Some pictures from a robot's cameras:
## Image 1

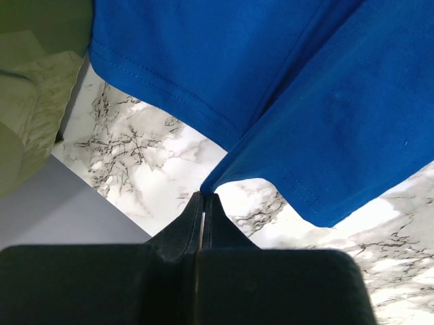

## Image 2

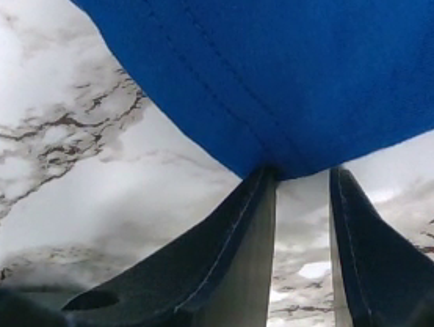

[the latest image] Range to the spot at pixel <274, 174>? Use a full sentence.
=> As far as I can tell, the spot at pixel <274, 174> is 14.9 cm from the camera.
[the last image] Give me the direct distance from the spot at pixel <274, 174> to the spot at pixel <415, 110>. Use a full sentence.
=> The distance of the spot at pixel <274, 174> from the spot at pixel <415, 110> is about 3.8 cm.
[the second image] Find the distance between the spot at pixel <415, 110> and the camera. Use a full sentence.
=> From the lens, the spot at pixel <415, 110> is about 12.8 cm away.
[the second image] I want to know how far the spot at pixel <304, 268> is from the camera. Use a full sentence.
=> The spot at pixel <304, 268> lies at roughly 17.3 cm from the camera.
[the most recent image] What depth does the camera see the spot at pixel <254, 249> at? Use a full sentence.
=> Measured from the camera, the spot at pixel <254, 249> is 11.5 cm away.
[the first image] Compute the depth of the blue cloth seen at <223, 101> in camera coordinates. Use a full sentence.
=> Along the camera's viewing axis, the blue cloth seen at <223, 101> is 17.0 cm out.
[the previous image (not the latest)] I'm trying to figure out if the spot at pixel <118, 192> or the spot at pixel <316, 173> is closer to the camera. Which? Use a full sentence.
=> Weighing the spot at pixel <118, 192> against the spot at pixel <316, 173> for camera distance, the nearer is the spot at pixel <316, 173>.
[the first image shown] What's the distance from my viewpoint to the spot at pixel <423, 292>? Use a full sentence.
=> From where the picture was taken, the spot at pixel <423, 292> is about 20.4 cm away.
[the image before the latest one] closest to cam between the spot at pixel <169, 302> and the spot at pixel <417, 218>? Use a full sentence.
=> Looking at the spot at pixel <169, 302> and the spot at pixel <417, 218>, the camera sits closer to the spot at pixel <169, 302>.
